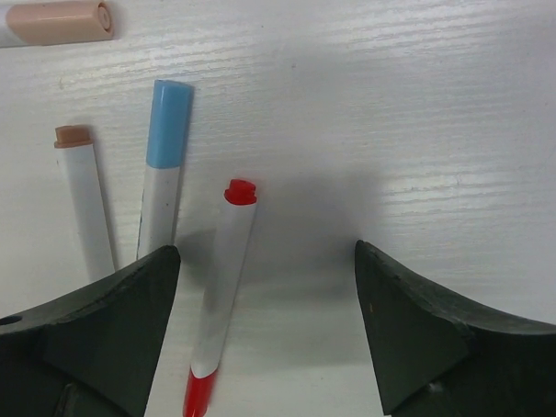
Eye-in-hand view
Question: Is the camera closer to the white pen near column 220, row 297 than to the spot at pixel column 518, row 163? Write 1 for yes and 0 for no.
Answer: 0

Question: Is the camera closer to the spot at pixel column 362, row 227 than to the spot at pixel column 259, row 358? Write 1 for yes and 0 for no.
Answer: 1

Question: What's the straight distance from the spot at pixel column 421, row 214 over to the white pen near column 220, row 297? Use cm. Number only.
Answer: 9.0

